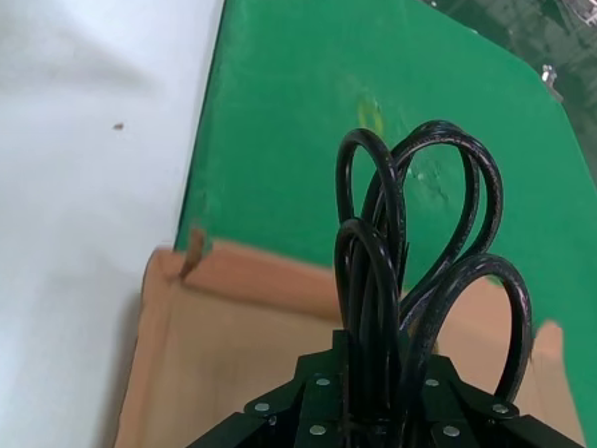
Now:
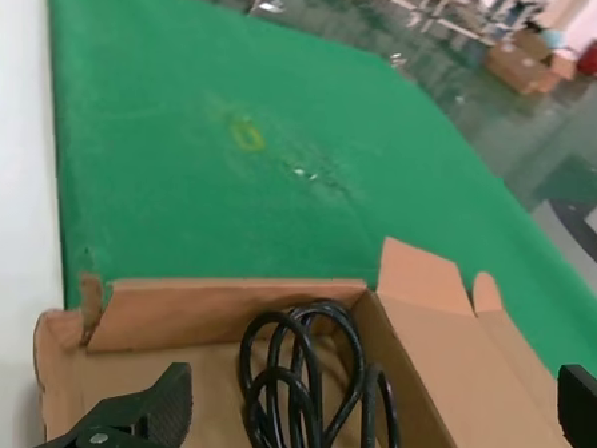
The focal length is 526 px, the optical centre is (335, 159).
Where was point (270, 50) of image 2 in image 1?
[421, 36]
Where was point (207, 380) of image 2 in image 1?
[267, 337]
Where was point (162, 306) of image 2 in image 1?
[247, 269]
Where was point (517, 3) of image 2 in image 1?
out of view
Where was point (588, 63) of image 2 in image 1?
out of view
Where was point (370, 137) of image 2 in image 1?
[490, 150]
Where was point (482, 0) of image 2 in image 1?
out of view
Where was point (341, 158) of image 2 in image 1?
[453, 165]
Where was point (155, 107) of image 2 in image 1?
[297, 75]
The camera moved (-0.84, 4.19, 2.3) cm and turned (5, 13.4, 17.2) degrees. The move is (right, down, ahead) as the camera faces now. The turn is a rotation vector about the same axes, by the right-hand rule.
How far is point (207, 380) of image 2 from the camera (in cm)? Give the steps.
Match in image 1: (267, 337)
Lens distortion: small
Without the rotation = (267, 337) rotated by (-5, -13.4, -17.2) degrees = (202, 432)
Parallax in y = 432 - 380 = 52 px
Pixels from centre = 432 - 159 = 273 px
Depth = (focal length * move down - pixels from centre * move ahead) / parallax = (526 * 4.19 - 273 * 2.3) / 52 = (2203.94 - 627.9) / 52 = 1576.04 / 52 = 30.3 cm
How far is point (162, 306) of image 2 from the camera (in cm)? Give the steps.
Match in image 1: (247, 269)
Lens distortion: small
Without the rotation = (247, 269) rotated by (-5, -13.4, -17.2) degrees = (159, 369)
Parallax in y = 369 - 306 = 63 px
Pixels from centre = 369 - 159 = 210 px
Depth = (focal length * move down - pixels from centre * move ahead) / parallax = (526 * 4.19 - 210 * 2.3) / 63 = (2203.94 - 483) / 63 = 1720.94 / 63 = 27.3 cm
